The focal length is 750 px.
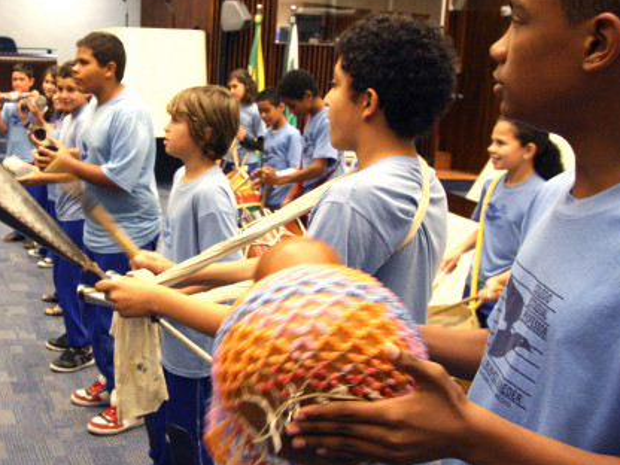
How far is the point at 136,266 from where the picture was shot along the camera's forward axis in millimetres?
1621

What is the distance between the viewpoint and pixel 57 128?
16.0 ft

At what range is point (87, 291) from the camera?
1435 mm

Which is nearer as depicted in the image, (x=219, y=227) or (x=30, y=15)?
(x=219, y=227)

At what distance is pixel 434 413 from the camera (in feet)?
2.33

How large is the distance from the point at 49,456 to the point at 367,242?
2148 millimetres

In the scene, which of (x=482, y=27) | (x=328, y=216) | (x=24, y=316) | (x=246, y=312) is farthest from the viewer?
(x=482, y=27)

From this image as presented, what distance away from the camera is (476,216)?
13.7 ft

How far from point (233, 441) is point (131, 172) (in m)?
2.56

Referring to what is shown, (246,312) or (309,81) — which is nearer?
(246,312)

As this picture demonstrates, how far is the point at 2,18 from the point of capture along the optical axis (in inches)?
517

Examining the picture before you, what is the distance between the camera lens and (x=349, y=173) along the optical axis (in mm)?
1543

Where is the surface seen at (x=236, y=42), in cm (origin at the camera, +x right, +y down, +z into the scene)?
(-99, -251, 987)

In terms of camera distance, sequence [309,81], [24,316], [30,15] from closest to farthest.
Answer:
[24,316]
[309,81]
[30,15]

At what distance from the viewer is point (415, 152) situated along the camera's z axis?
1.61 meters

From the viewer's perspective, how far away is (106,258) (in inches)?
130

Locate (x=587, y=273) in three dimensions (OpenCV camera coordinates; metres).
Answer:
(0.28, 0.04, 0.84)

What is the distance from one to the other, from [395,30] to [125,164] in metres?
1.90

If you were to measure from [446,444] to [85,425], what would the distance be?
2922 millimetres

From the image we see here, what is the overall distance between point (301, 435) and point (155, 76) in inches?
349

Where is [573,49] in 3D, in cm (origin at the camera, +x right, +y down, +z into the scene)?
(27, -19, 83)

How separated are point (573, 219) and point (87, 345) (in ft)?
11.6
